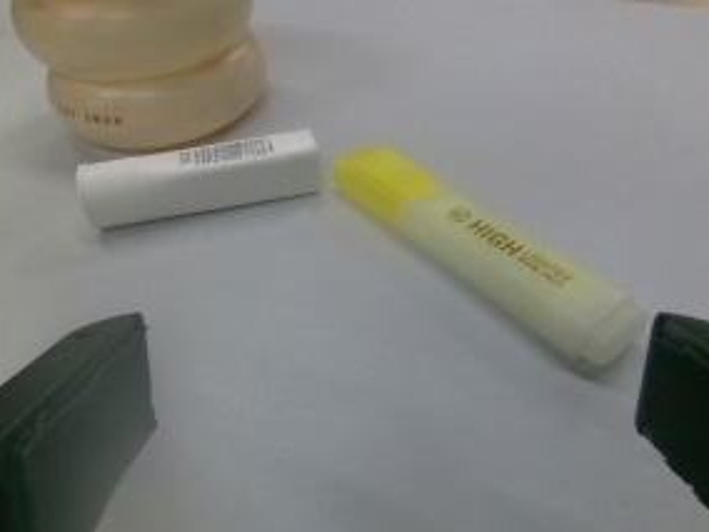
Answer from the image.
Width-wise, the highlighter at <580, 313> comes in at 2.2 centimeters.
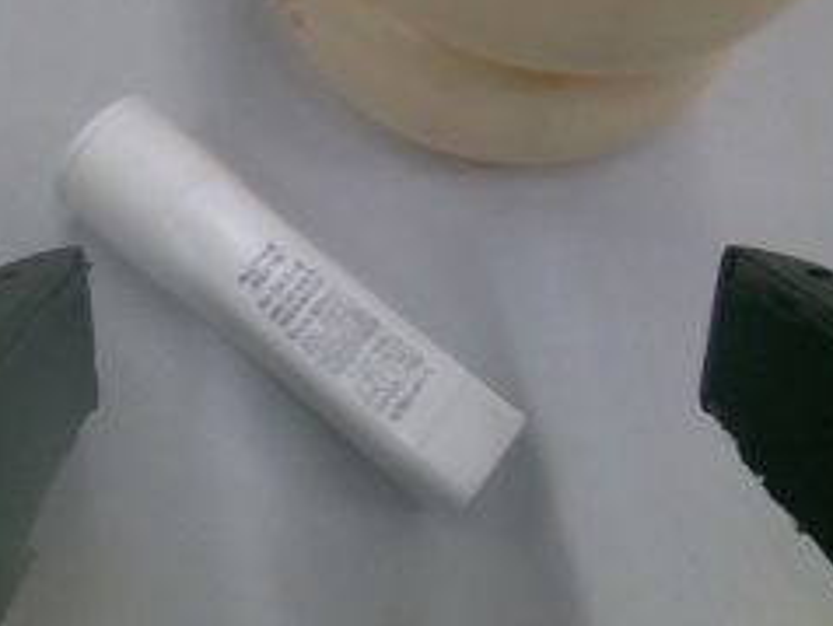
Width-wise, the white tube at <148, 190> comes in at 2.0 centimeters.
